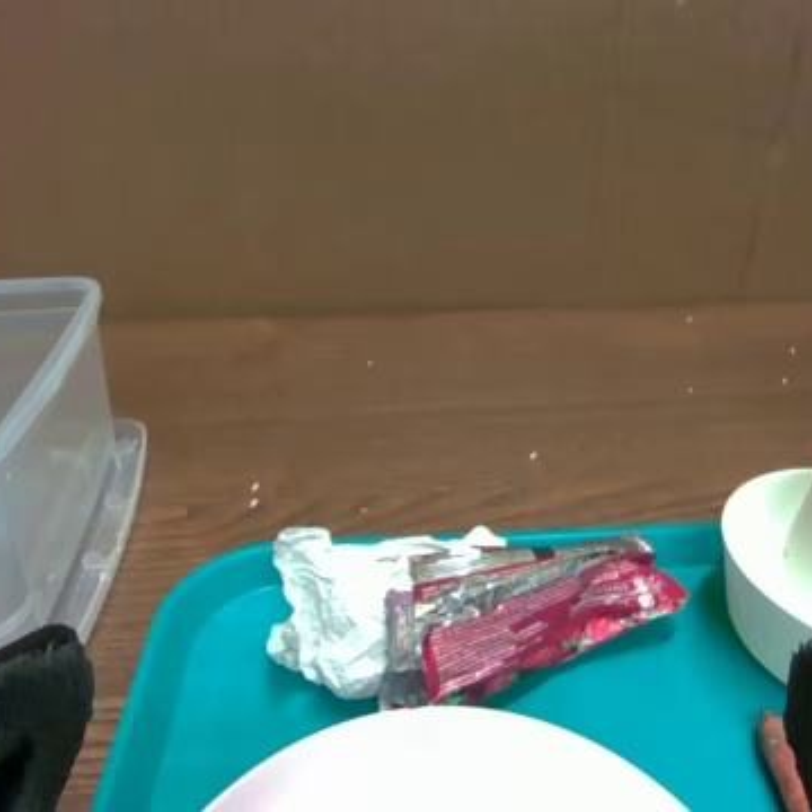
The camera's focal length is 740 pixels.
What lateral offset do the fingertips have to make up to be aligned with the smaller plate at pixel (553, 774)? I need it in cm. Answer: right 3.5
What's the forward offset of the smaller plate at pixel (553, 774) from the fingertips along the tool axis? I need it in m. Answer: 0.084
